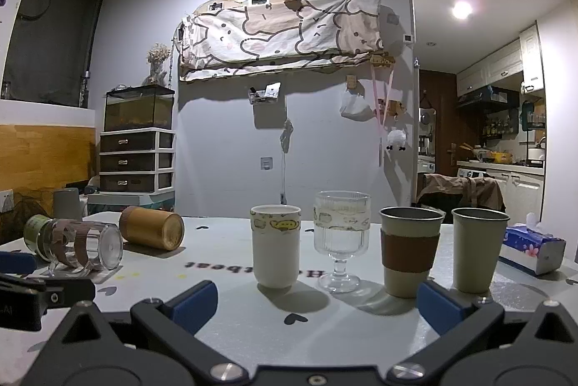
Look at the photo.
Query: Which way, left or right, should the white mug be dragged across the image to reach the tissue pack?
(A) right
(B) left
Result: (A) right
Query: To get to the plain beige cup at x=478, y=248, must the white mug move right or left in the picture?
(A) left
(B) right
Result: (B) right
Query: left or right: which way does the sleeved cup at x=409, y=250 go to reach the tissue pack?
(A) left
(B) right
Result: (B) right
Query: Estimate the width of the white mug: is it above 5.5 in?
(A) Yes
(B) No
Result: (B) No
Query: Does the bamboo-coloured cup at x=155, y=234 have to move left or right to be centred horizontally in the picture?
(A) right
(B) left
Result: (A) right
